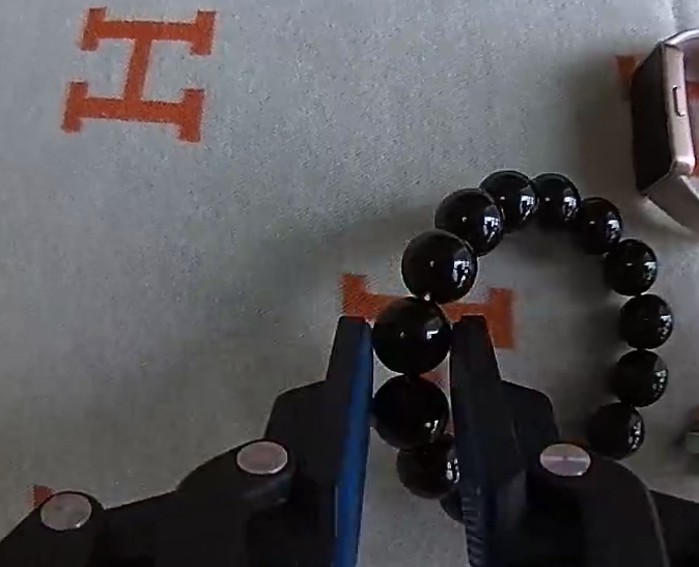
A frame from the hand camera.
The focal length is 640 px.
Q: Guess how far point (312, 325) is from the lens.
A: 0.167 m
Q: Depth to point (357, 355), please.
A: 0.109 m
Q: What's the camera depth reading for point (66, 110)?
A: 0.178 m
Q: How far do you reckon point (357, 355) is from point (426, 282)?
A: 0.029 m
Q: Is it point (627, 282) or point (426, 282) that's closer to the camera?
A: Point (426, 282)
